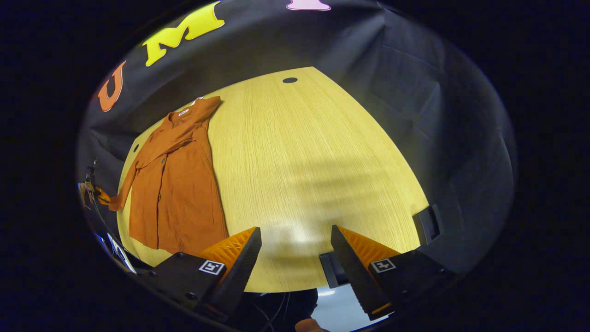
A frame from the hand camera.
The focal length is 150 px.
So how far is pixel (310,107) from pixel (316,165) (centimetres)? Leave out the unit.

20.4

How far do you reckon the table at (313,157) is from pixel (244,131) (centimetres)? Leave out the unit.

19.3

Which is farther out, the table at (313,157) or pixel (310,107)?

pixel (310,107)

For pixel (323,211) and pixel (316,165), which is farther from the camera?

pixel (316,165)

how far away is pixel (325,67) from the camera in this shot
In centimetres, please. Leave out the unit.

51.3

